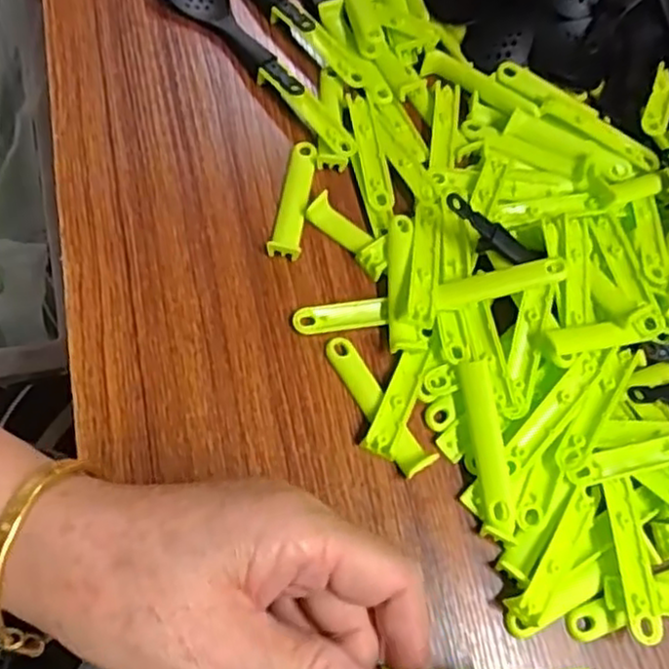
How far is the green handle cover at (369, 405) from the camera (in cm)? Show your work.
Endpoints: (327, 342), (424, 469)
True span ≈ 7.6 cm
Span in pixels = √((424 - 327)² + (469 - 342)²) = 160 px
Focal length ≈ 700 px
Distance from the camera = focal length × true span / span in pixels = 700 × 7.6 / 160 = 33.2 cm
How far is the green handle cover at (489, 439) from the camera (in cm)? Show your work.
Endpoints: (471, 361), (505, 541)
True span ≈ 8.5 cm
Span in pixels = √((505 - 471)² + (541 - 361)²) = 183 px
Distance from the camera = focal length × true span / span in pixels = 700 × 8.5 / 183 = 32.5 cm
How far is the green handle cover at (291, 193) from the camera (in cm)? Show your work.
Endpoints: (303, 141), (282, 256)
True span ≈ 6.2 cm
Span in pixels = √((303 - 282)² + (256 - 141)²) = 117 px
Distance from the camera = focal length × true span / span in pixels = 700 × 6.2 / 117 = 37.1 cm
